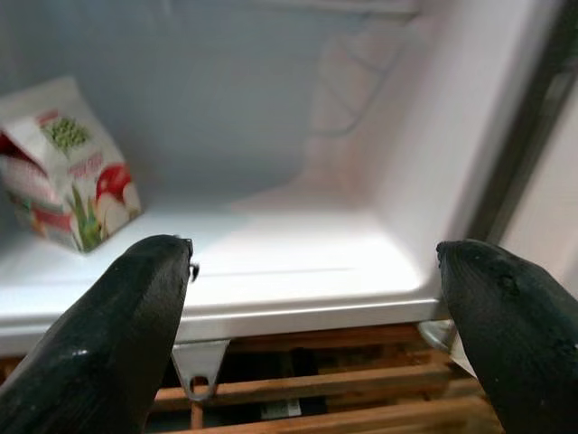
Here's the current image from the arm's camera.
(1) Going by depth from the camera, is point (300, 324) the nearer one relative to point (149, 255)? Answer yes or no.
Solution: No
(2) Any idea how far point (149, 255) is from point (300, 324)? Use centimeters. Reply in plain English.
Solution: 20.9 cm
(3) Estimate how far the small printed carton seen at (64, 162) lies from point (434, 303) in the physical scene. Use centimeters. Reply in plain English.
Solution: I'd say 29.5 cm.
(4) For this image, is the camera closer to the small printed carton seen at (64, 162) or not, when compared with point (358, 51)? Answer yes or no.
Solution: Yes
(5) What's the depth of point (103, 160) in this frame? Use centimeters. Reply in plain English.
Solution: Close to 28.2 cm.
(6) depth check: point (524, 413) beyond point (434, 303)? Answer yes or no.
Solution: No
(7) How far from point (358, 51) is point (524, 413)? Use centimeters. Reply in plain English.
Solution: I get 34.3 cm.
